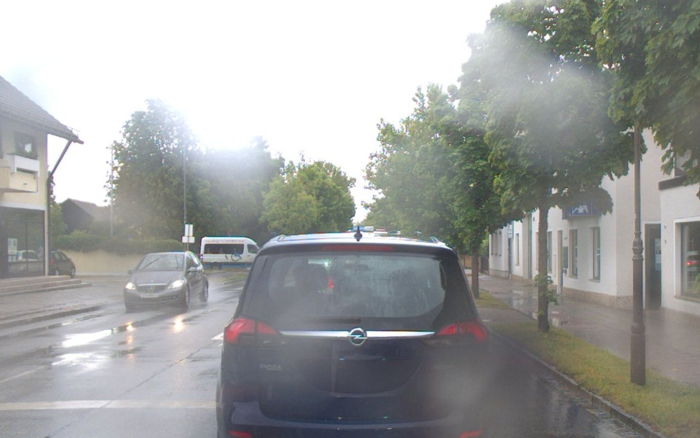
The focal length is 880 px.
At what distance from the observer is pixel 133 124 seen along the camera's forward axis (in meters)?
58.9

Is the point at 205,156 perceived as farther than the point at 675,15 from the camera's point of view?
Yes

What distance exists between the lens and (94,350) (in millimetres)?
14595

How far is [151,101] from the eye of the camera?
57644 mm

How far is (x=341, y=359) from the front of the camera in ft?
16.9

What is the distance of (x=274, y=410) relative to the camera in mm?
5137

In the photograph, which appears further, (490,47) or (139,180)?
(139,180)

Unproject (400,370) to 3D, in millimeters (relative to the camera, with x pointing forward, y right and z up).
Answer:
(5187, 300, -852)

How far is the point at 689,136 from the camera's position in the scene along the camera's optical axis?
7.07 m

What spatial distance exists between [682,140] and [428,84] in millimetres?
51261

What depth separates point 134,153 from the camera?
55.7 metres

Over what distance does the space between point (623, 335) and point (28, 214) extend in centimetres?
2742

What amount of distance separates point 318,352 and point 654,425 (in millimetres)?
3916

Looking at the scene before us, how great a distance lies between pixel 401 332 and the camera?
5126mm

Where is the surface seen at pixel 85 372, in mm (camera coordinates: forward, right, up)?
(11494, -3398, -1875)

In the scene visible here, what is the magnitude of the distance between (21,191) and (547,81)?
22862 mm

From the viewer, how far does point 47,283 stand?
35220 mm

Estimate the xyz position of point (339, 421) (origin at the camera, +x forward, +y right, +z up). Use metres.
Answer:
(5.08, -0.06, -1.11)

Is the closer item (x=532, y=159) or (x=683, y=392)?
(x=683, y=392)

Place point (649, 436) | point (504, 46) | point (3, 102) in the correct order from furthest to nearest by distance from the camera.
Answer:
point (3, 102) > point (504, 46) > point (649, 436)

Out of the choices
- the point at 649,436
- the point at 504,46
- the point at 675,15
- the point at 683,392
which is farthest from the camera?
the point at 504,46

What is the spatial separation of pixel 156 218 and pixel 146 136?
5.13 meters

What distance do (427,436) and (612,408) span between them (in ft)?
14.0
